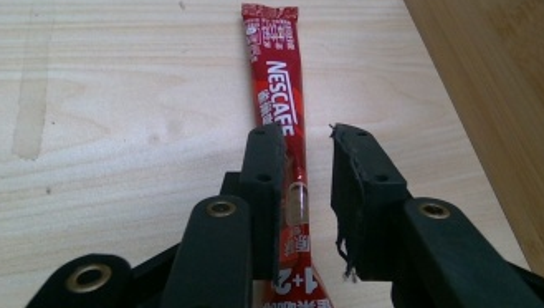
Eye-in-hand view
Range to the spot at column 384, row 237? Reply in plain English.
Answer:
The distance between the camera and the spot at column 384, row 237 comes out to 79 mm.
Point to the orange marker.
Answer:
No orange marker in view, so I can't say.
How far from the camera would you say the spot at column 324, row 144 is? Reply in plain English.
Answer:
The camera depth at the spot at column 324, row 144 is 144 mm.
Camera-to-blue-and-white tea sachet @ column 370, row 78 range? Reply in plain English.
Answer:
No blue-and-white tea sachet in view, so I can't say.
